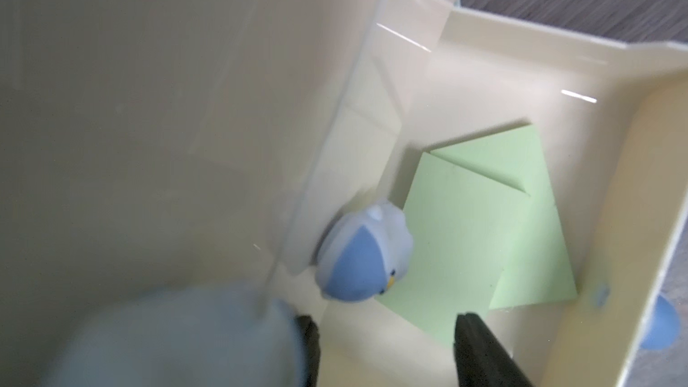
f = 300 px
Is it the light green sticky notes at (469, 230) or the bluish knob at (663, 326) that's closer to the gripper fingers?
the light green sticky notes

